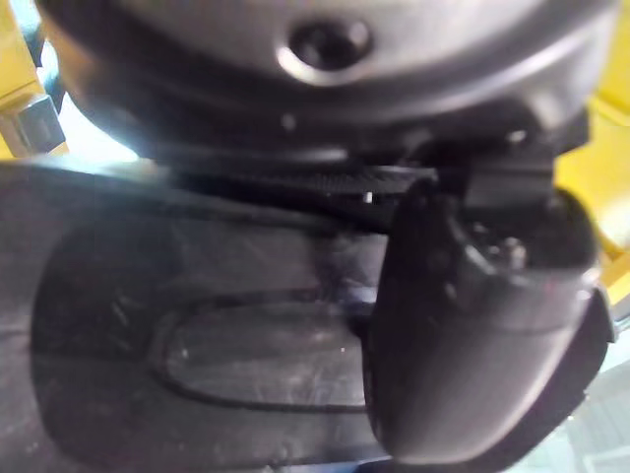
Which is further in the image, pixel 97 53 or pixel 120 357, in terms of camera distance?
pixel 120 357

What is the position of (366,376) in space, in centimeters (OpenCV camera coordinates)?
(1.0, 3.2, 7.7)

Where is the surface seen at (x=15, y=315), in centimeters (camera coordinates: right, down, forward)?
(-7.4, 1.5, 6.8)

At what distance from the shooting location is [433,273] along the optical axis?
5.2 centimetres

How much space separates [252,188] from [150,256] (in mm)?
32

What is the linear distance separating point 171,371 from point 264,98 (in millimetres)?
72

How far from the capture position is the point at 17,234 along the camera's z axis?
6.9 centimetres

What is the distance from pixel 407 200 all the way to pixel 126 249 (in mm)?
70

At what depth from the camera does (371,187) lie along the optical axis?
70 mm

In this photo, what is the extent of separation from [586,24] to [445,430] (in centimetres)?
7.2

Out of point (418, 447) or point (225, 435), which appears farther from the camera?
point (225, 435)

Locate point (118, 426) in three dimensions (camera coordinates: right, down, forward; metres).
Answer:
(-0.054, 0.045, 0.076)

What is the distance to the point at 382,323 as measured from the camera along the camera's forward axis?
0.224 feet

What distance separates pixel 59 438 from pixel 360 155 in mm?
98

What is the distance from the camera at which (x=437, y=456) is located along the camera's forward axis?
64 mm

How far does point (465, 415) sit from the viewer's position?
0.057 m

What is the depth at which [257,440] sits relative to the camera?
9.1cm

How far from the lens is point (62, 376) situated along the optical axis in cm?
7.1

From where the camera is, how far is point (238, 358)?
0.084m

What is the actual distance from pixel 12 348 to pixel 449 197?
4.02 inches

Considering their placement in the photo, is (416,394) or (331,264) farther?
(331,264)
